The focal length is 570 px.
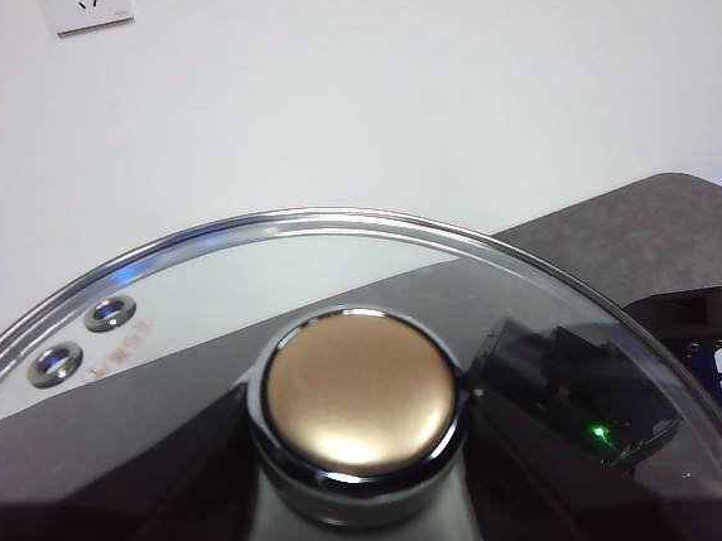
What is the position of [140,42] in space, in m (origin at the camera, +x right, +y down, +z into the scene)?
(-0.253, -0.263, 0.665)

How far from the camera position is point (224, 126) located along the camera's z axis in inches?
29.78

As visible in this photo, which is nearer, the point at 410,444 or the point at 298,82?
the point at 410,444

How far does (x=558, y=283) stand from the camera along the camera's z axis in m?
0.198

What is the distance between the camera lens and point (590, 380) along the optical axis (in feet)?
0.576

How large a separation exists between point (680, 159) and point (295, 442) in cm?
128.4

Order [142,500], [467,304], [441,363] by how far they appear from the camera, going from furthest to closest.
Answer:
[467,304] > [441,363] > [142,500]

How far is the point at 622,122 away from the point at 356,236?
1.007 m

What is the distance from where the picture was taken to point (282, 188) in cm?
83.8

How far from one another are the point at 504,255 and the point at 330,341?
0.111 meters

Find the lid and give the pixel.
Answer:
(325, 304)

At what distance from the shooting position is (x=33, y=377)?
0.553 feet

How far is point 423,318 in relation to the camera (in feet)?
0.625

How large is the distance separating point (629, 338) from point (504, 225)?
907 mm

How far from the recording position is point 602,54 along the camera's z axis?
961 mm

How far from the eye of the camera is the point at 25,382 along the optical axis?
0.168m

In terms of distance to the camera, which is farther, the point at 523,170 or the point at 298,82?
the point at 523,170

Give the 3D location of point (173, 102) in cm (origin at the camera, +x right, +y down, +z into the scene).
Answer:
(-23.2, -20.8, 71.5)
